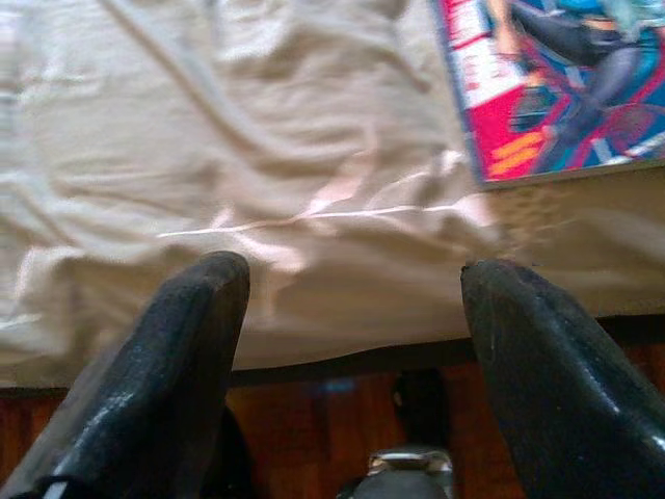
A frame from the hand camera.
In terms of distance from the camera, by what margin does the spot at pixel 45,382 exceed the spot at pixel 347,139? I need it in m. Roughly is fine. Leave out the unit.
0.04

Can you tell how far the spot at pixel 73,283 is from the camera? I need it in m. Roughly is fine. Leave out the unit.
0.29

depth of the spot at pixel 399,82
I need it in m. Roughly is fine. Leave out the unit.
0.29

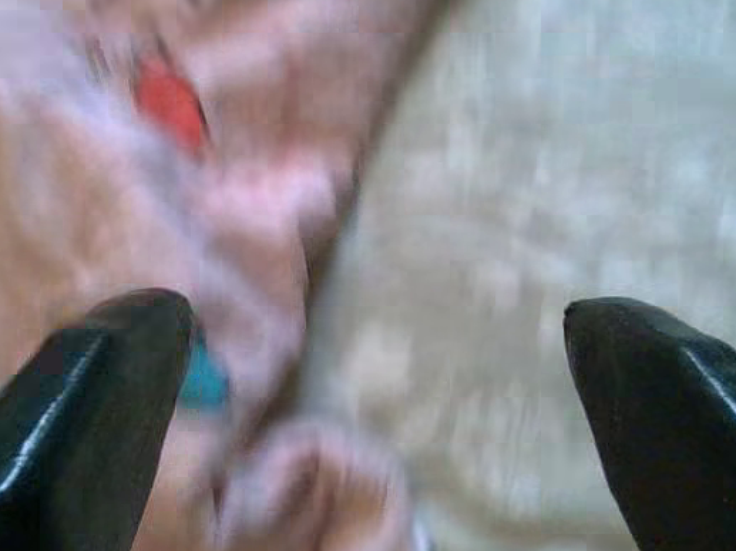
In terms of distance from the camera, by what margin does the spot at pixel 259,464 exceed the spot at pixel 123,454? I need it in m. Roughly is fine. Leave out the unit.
0.17

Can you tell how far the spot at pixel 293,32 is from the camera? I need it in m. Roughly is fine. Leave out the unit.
0.36

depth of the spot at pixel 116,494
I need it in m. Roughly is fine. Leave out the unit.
0.07

